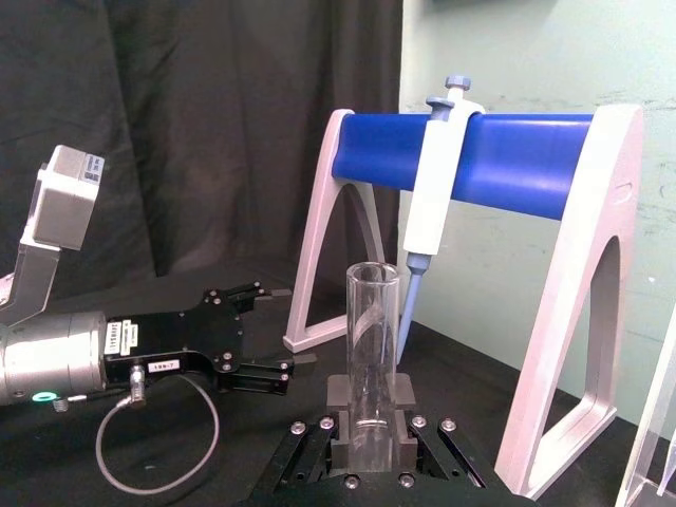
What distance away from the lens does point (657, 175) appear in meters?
0.559

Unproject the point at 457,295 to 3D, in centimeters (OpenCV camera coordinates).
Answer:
(25.4, 8.6, 87.4)

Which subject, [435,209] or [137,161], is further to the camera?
[137,161]

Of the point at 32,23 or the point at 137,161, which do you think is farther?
the point at 137,161

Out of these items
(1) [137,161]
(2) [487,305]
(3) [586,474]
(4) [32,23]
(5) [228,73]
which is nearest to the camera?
(3) [586,474]

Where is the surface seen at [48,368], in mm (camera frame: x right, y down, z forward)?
(-186, 73, 266)

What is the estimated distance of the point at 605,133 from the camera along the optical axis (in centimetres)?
24.4

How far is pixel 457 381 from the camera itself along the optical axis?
446mm

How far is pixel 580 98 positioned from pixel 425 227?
0.458 meters

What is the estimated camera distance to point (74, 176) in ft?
0.679

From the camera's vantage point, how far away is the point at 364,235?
0.540 meters

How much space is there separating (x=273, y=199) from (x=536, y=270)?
49.7cm

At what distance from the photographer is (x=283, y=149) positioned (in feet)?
2.557

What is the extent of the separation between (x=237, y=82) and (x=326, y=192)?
0.360 meters

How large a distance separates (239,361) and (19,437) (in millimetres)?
234

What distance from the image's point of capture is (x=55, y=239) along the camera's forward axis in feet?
0.705

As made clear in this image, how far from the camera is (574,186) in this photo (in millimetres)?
255
